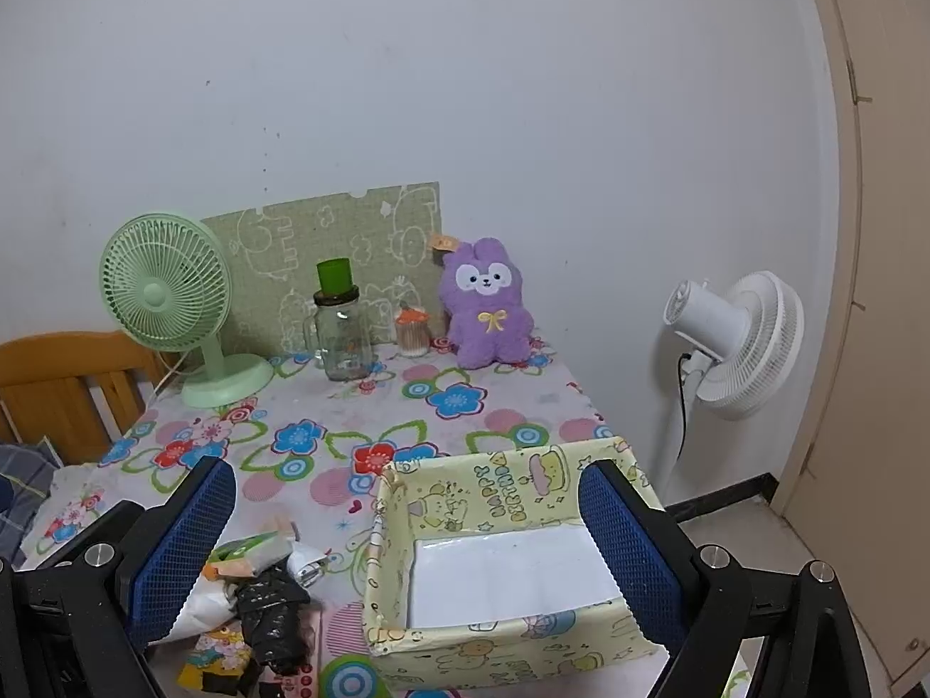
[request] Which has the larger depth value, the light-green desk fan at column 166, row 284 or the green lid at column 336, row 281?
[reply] green lid
